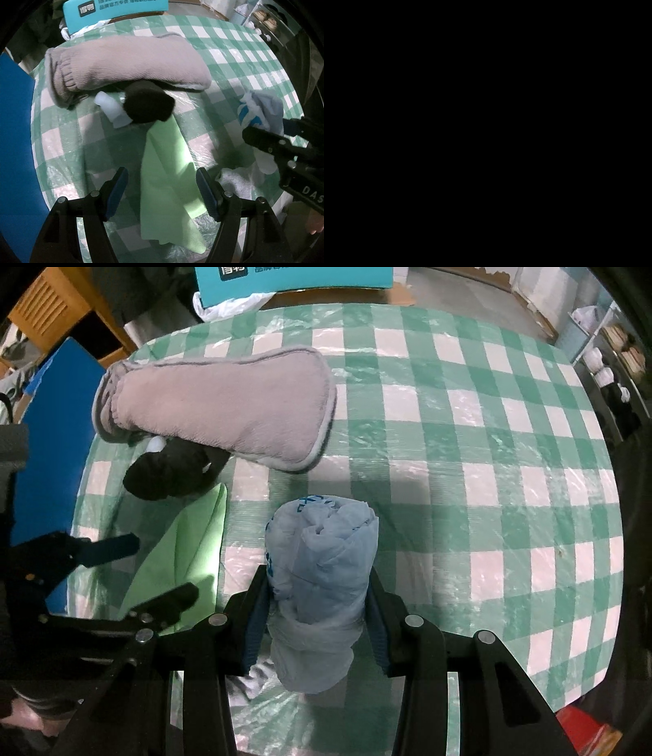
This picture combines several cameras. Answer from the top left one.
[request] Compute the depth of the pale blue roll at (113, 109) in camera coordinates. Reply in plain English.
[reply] Its depth is about 0.124 metres.
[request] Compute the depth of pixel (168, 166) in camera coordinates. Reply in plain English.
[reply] Its depth is about 0.133 metres.
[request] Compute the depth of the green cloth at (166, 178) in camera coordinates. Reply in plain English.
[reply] Its depth is about 0.128 metres.
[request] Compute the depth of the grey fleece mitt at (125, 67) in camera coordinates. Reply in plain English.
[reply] Its depth is about 0.093 metres.
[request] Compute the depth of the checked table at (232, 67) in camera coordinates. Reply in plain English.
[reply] Its depth is about 0.181 metres.
